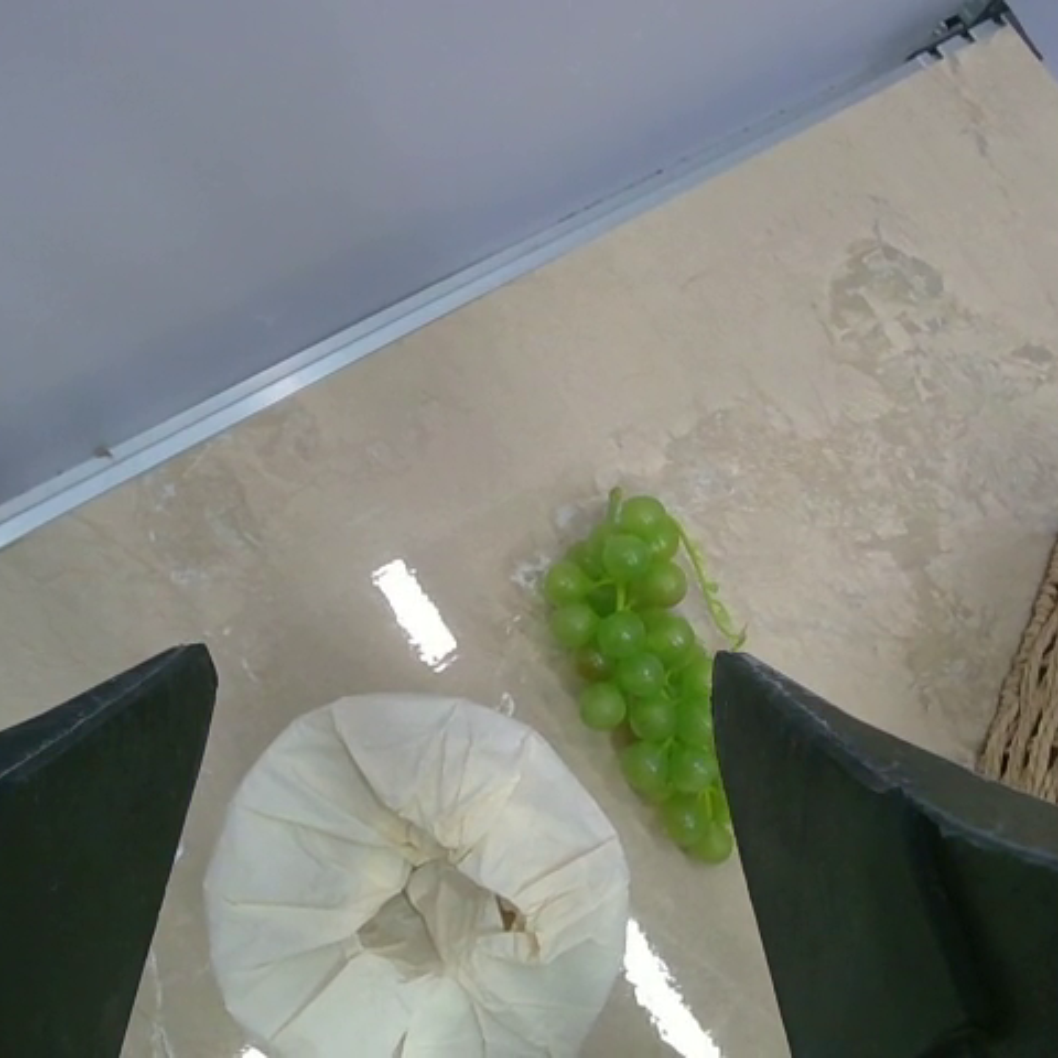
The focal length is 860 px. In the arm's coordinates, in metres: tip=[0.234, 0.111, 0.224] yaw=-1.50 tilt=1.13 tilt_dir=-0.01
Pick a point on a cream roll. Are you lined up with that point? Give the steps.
Cream roll: pixel (415, 893)
Spot straight below the gripper: (414, 720)
Gap right in the image ~ 0.002 m
Gap up in the image ~ -0.046 m
Image right, in the arm's axes = (cos(yaw), sin(yaw)) = (cos(-1.50), sin(-1.50)) = (0.071, -0.997)
Image up, in the arm's axes = (-sin(yaw), cos(yaw)) = (0.997, 0.071)
Move = gap right * image right + gap up * image up = 0.002 * (0.071, -0.997) + (-0.046) * (0.997, 0.071) = (-0.046, -0.005) m
New position = tip + move = (0.234, 0.111) + (-0.046, -0.005) = (0.188, 0.106) m
Distance to move = sqrt((-0.046)**2 + (-0.005)**2) = 0.046 m
Lined up (within 0.02 m)? 0.046 >= 0.02, so no
